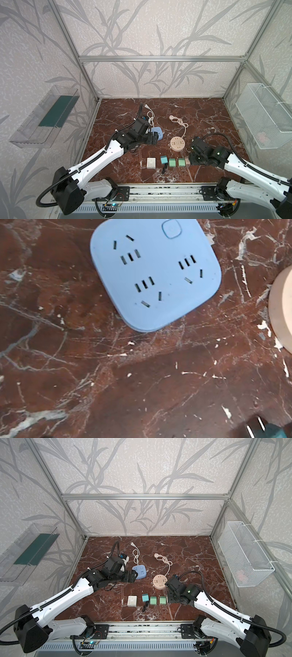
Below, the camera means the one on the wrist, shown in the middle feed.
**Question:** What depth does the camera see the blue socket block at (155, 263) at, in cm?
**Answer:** ~24.7cm

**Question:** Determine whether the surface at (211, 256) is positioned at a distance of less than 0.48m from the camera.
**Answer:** yes

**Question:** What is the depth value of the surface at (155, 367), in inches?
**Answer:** ~10.7in

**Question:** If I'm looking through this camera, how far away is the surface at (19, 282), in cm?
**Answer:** ~27.0cm

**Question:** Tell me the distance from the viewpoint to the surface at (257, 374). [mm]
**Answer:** ~278mm

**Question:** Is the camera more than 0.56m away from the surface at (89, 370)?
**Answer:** no

